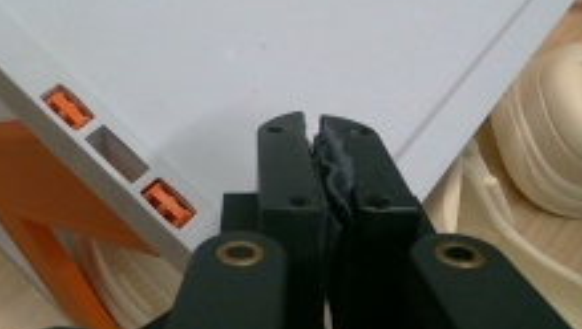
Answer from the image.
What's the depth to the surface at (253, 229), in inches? roughly 3 in
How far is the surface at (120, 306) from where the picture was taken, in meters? roughly 0.22 m
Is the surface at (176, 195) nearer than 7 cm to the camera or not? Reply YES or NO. NO
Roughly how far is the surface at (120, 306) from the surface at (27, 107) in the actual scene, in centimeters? roughly 13 cm
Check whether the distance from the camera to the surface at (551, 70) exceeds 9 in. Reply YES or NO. YES
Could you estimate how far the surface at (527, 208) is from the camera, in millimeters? roughly 353 mm
